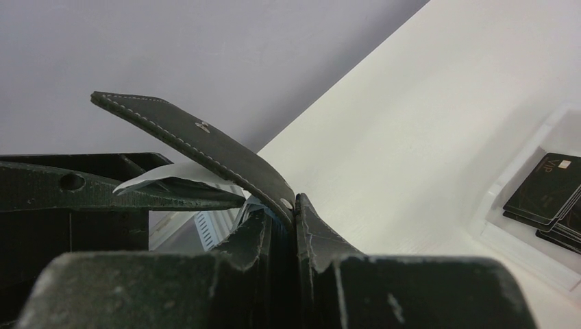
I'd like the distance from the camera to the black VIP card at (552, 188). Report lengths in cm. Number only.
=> 35.0
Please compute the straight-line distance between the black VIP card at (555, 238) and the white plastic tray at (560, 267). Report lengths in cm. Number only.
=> 5.5
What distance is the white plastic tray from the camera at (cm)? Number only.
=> 29.7
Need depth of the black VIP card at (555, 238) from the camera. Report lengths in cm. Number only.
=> 33.7
